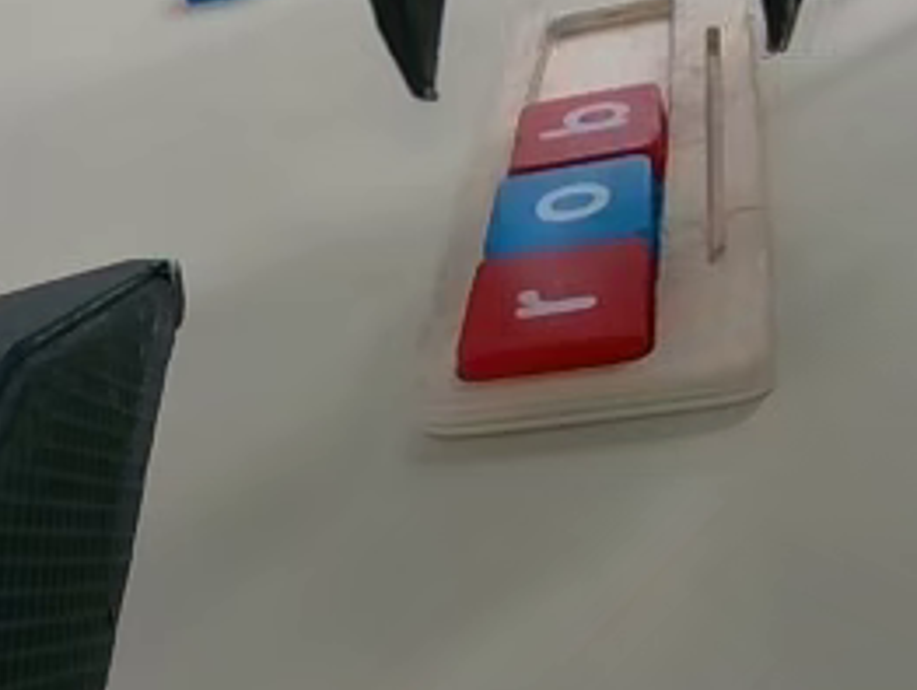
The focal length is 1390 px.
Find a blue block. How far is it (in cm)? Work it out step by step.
Pixel: (582, 204)
Opposite edges: (496, 211), (657, 204)
Size in pixels = √((657 - 496)² + (211 - 204)²) = 161 px
Actual size ≈ 2.9 cm
Depth = focal length · actual size / size in pixels = 1390 · 2.9 / 161 = 25.0 cm
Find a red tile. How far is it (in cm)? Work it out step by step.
Pixel: (544, 313)
Opposite edges: (463, 325), (654, 298)
Size in pixels = √((654 - 463)² + (325 - 298)²) = 193 px
Actual size ≈ 3.1 cm
Depth = focal length · actual size / size in pixels = 1390 · 3.1 / 193 = 22.3 cm
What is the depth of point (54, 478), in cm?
7.6
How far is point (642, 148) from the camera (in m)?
0.257
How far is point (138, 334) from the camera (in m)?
0.093
